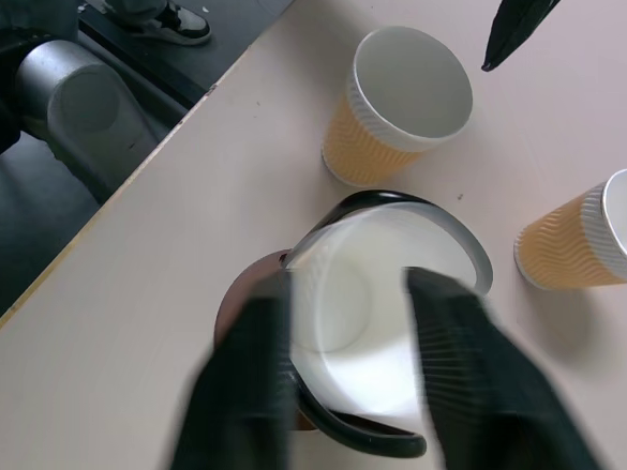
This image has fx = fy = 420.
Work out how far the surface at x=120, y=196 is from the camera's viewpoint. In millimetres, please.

248 millimetres

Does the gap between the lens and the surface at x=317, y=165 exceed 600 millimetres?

no

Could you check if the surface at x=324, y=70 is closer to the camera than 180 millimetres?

no

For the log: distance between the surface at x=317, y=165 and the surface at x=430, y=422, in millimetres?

233 millimetres

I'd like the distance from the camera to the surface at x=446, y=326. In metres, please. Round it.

0.07 metres

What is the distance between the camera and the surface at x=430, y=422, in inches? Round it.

3 inches

